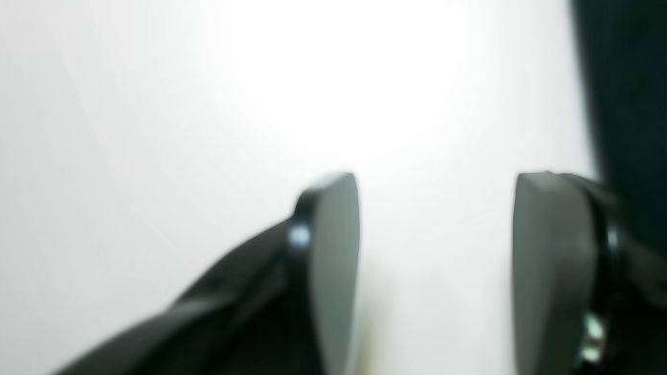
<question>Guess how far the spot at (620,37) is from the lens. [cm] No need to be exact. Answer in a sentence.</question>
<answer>It's about 15cm away.</answer>
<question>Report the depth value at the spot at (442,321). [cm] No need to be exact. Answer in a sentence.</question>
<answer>It's 14cm away.</answer>
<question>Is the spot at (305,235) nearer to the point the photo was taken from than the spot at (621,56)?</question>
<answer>yep</answer>
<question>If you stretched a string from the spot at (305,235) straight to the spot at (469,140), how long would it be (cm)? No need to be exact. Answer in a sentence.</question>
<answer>The distance is about 8cm.</answer>
